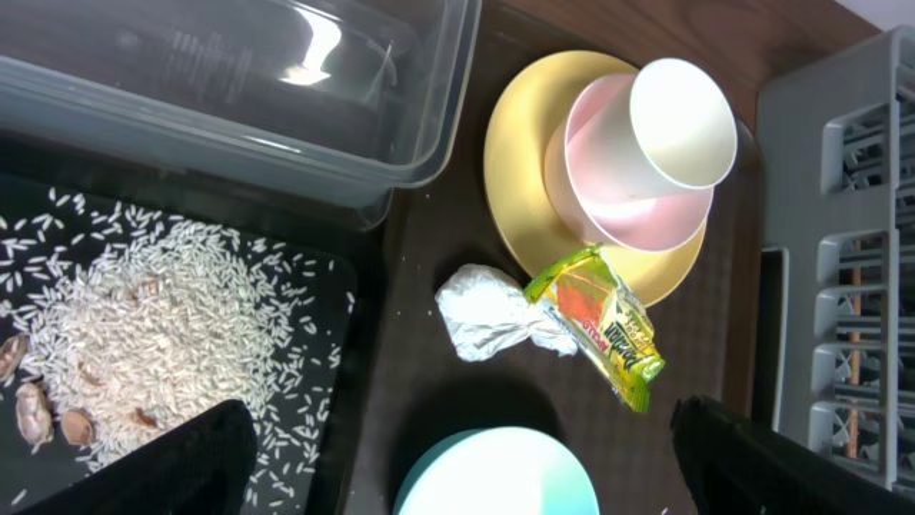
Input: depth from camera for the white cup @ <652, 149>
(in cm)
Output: 26.4
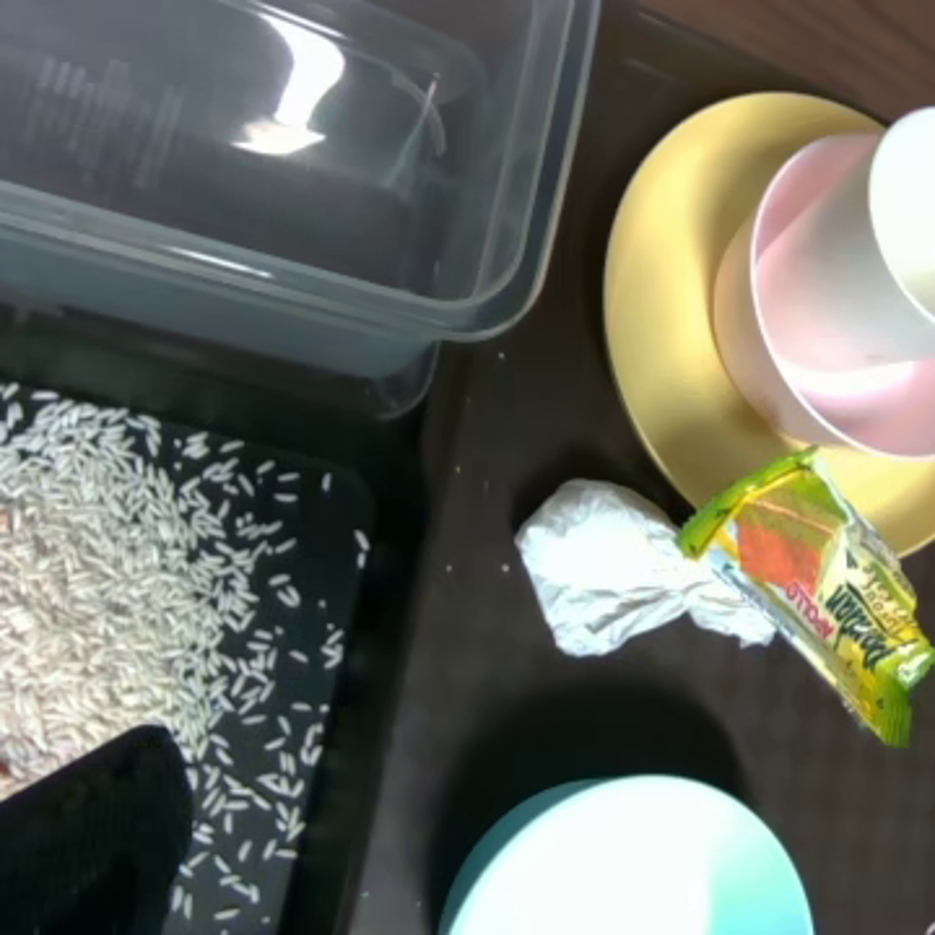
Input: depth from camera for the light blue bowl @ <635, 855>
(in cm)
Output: 27.4
